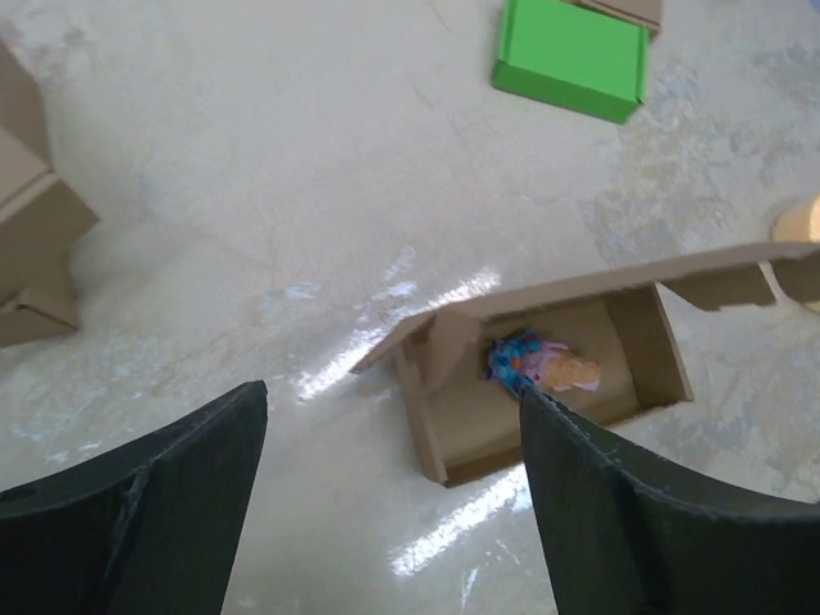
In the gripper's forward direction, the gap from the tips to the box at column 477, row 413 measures 10 centimeters.
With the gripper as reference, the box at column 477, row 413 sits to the right.
